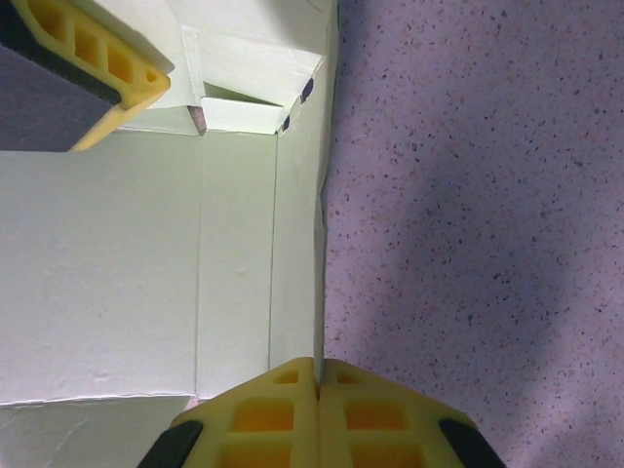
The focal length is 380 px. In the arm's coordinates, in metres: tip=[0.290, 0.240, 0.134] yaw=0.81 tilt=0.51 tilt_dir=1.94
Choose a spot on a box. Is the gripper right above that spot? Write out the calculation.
Box: pixel (163, 255)
Where the gripper would land: (269, 307)
Gap right in the picture: about -0.053 m
Gap up in the picture: about 0.027 m
Picture right, in the arm's axes = (cos(yaw), sin(yaw)) = (cos(0.81), sin(0.81)) = (0.689, 0.724)
Picture up, in the arm's axes = (-sin(yaw), cos(yaw)) = (-0.724, 0.689)
Move = gap right * picture right + gap up * picture up = -0.053 * (0.689, 0.724) + 0.027 * (-0.724, 0.689) = (-0.056, -0.020) m
Goal = tip + move = (0.290, 0.240) + (-0.056, -0.020) = (0.234, 0.220) m
Length of the move = sqrt((-0.056)^2 + (-0.020)^2) = 0.059 m
Lined up (within 0.02 m)? 0.059 >= 0.02, so no
